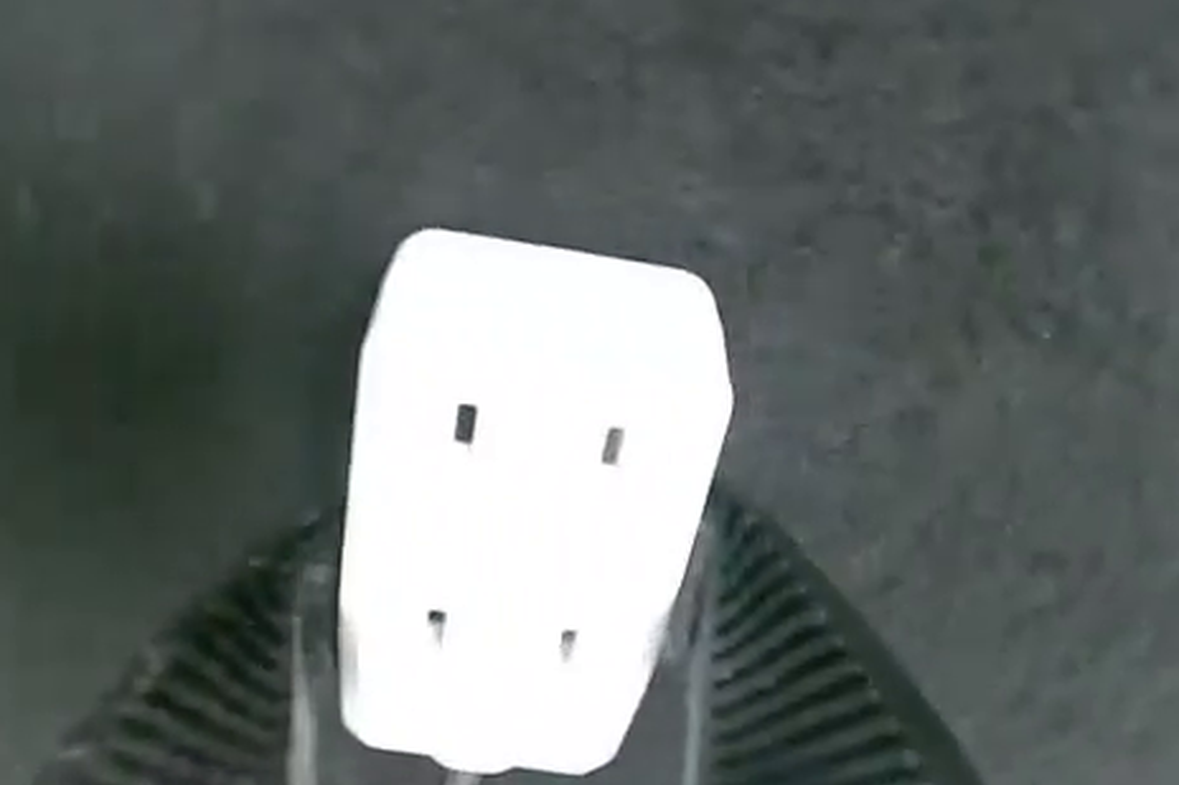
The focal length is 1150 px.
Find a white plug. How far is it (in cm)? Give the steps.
Position in the image: (542, 415)
Edges: (348, 482), (691, 539)
Span in pixels = √((691 - 348)² + (539 - 482)²) = 348 px
Real span ≈ 3.1 cm
Depth = focal length · real span / span in pixels = 1150 · 3.1 / 348 = 10.2 cm
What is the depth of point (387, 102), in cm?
9.9
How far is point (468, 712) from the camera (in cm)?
11.4
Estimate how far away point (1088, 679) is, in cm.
12.4
